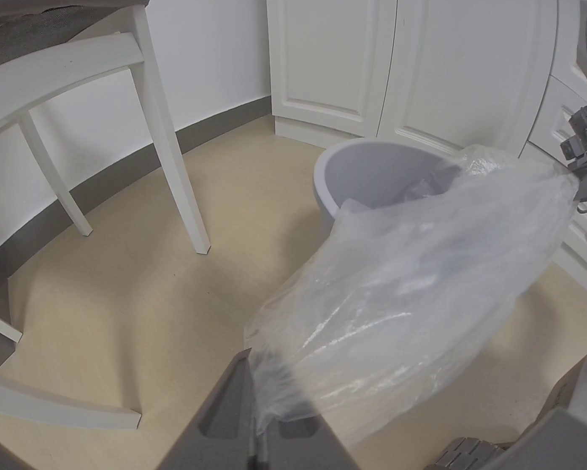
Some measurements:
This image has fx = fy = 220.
estimated depth of the surface at x=118, y=290:
0.340 m
distant one of the surface at x=90, y=284, the surface at x=321, y=118:
The surface at x=321, y=118
distance from camera to the surface at x=203, y=368:
0.275 m
nearest to cam (the surface at x=186, y=242|the surface at x=116, y=409):
The surface at x=116, y=409
